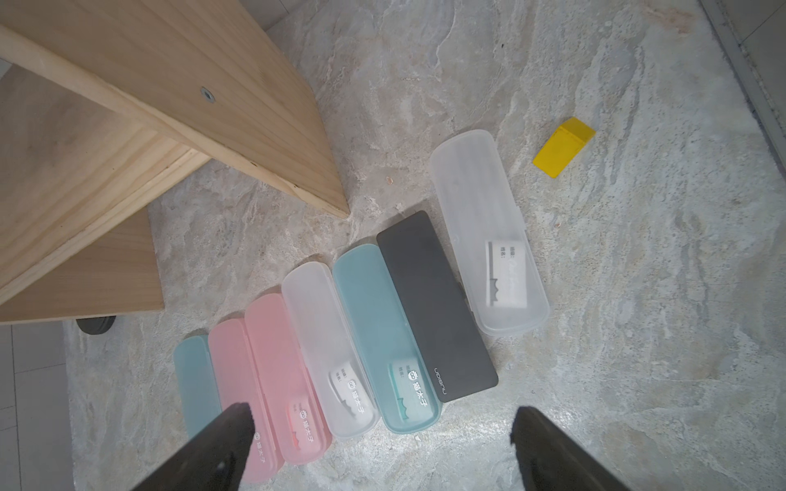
In the wrist camera, up or down from the end effector centerline, how far is the yellow block? I need it in millimetres. Digits only. Count down as positive. -71
How far forward until the jaws are level with the yellow block? I need it in millimetres. Digits only. 237
How far forward until the jaws are level with the black case seen at (x=459, y=367)? I need it in millimetres. Digits only. 162
How far do I need to slide sideways to line up with the light blue pencil case seen at (x=410, y=406)? I need it in millimetres. Digits only. Positive means right. 34
How far should the end effector advance along its axis to be level with the pink pencil case seen at (x=304, y=437)? I need it in millimetres. Digits only. 180
Report the distance the light blue pencil case seen at (x=410, y=406) lies ahead of the fingertips along the gripper's heading. I need it in millimetres. Digits only. 159
